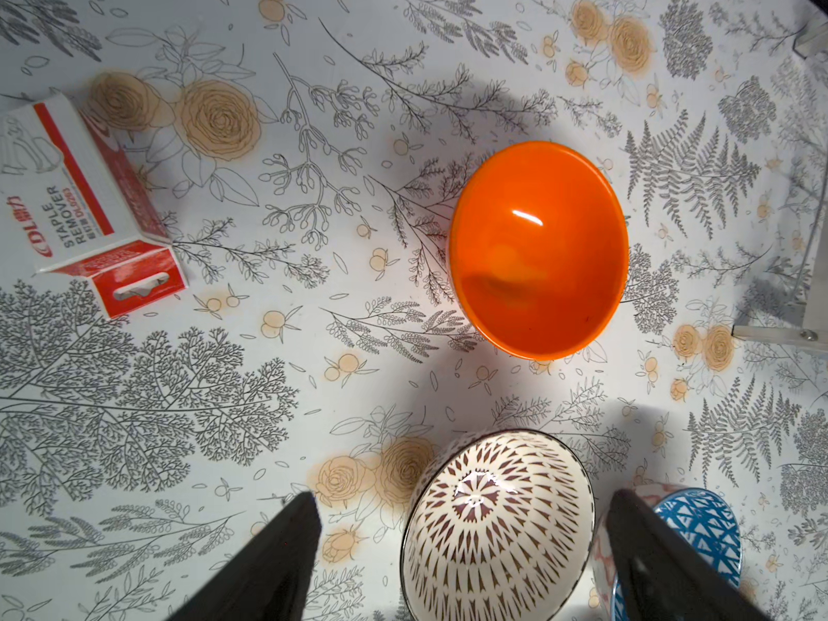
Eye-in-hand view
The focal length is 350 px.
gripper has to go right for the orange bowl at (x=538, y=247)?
Yep.

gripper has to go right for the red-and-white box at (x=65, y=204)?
Nope.

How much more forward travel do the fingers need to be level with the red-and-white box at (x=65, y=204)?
It's 8.7 centimetres.

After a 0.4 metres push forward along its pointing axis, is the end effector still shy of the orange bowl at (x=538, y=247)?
Nope.

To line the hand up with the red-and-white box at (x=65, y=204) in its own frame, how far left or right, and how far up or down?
Move 16.5 centimetres left and 5.9 centimetres up.

